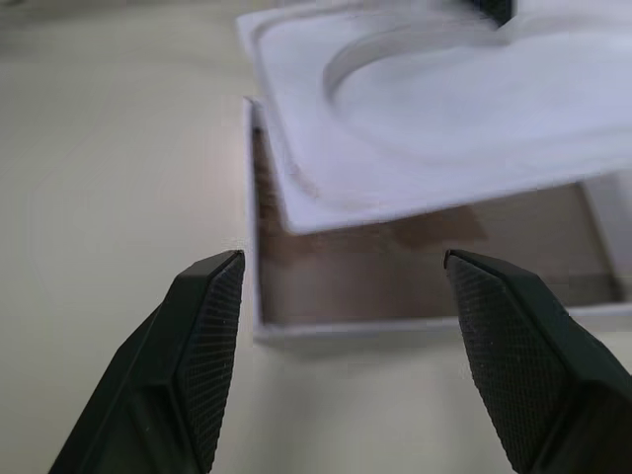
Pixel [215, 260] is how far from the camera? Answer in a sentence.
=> It's roughly 9.1 cm from the lens.
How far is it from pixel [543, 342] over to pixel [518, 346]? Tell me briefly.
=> Straight line: 0.6 cm.
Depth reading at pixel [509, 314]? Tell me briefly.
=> Maybe 7.1 cm.
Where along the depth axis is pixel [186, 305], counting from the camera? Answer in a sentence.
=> That's 6.9 cm.
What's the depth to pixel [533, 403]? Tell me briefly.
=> Maybe 6.4 cm.
